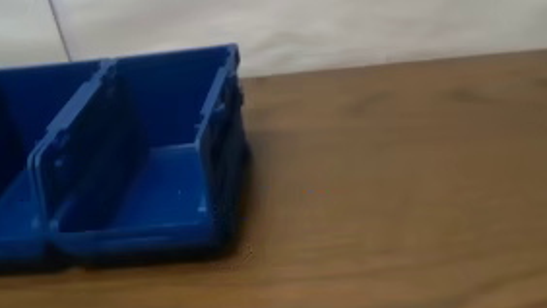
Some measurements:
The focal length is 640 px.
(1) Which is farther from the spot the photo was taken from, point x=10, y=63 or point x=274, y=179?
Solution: point x=10, y=63
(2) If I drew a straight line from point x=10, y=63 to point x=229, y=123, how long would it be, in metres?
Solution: 0.324
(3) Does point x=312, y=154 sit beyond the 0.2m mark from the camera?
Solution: yes
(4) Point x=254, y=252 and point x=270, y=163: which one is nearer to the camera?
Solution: point x=254, y=252
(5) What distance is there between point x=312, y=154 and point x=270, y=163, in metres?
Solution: 0.033
